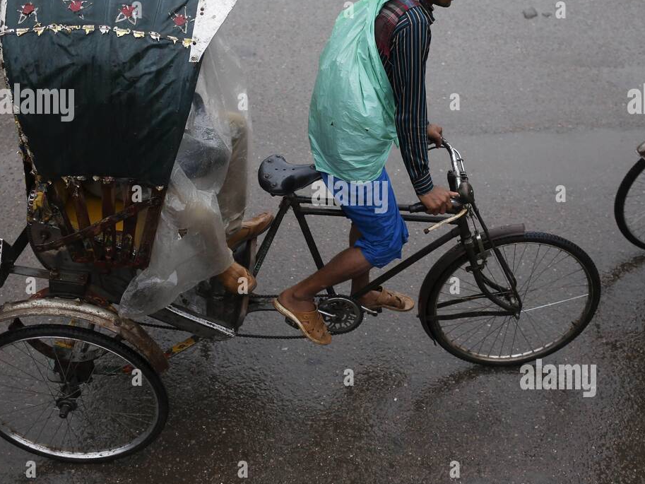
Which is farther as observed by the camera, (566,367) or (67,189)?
(566,367)

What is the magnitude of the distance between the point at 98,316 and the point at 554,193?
2.87 m

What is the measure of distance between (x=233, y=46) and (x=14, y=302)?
3296mm

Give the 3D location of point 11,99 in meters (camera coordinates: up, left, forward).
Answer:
(0.46, 1.00, 2.57)

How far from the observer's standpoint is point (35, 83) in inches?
99.4

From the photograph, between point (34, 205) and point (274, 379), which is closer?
point (34, 205)

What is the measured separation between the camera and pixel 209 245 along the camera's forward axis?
313 centimetres

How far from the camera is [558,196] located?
4.76 m

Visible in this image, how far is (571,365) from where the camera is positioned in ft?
12.8

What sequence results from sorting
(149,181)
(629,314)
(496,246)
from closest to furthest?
(149,181) → (496,246) → (629,314)

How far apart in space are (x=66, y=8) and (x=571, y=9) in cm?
474

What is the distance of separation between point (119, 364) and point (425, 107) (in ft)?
5.79

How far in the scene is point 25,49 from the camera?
8.23ft

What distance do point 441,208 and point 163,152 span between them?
115 cm

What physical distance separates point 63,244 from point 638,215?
3118 mm

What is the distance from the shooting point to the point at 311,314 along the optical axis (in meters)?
3.59

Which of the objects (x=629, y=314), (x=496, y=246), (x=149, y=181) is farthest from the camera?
(x=629, y=314)

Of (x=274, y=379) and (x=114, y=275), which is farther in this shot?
(x=274, y=379)

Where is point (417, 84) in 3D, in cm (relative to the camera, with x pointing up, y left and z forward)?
(58, -35, 288)

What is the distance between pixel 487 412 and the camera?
373 centimetres

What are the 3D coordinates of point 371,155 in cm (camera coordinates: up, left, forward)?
(34, -19, 313)

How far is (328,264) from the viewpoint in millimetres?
3445

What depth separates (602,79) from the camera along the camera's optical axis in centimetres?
557
